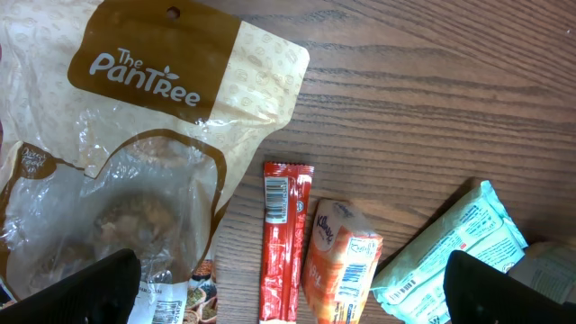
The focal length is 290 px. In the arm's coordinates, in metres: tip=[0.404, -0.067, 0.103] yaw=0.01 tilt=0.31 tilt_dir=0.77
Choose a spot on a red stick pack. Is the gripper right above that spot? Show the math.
Red stick pack: at (286, 176)
Spot straight below the gripper: (250, 174)
Offset right in the picture ≈ 0.023 m
Offset up in the picture ≈ 0.000 m
Picture right, in the arm's axes = (cos(yaw), sin(yaw)) = (cos(0.01), sin(0.01)) = (1.000, 0.010)
Picture up, in the arm's axes = (-sin(yaw), cos(yaw)) = (-0.010, 1.000)
Move = offset right × picture right + offset up × picture up = 0.023 × (1.000, 0.010) + 0.000 × (-0.010, 1.000) = (0.023, 0.000) m
Goal = tip + move = (0.404, -0.067) + (0.023, 0.000) = (0.427, -0.067) m
Length of the move = √(0.023² + 0.000²) = 0.023 m
Lined up (within 0.02 m)? 0.023 ≥ 0.02, so no
